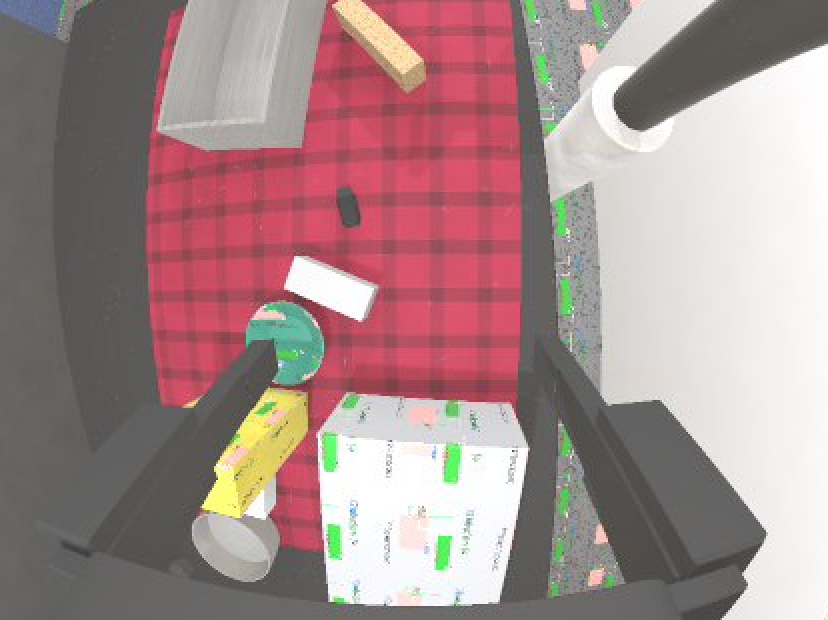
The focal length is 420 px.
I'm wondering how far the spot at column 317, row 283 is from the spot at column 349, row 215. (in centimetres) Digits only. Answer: 6.8
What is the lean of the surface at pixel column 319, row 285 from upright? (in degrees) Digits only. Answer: 90
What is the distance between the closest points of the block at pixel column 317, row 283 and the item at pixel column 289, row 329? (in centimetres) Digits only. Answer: 1.1
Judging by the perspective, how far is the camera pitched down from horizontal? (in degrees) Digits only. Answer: 81
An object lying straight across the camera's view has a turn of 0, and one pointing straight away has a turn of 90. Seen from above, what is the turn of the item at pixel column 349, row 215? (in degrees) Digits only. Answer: 75
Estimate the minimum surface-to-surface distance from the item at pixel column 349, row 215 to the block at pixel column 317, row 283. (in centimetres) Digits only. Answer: 3.8
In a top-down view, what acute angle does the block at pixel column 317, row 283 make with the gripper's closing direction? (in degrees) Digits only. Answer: 24
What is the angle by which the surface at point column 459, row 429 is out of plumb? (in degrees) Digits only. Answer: 0
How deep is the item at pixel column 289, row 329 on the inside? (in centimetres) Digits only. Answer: 1.8
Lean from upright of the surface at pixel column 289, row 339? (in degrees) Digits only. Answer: 90
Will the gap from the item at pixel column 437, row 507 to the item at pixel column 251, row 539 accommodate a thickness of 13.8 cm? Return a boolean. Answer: False
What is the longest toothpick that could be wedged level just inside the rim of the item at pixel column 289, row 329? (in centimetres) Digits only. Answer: 7.7
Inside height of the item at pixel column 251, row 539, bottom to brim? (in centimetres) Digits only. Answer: 3.5
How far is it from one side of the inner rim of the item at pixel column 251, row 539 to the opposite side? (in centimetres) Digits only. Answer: 10.0
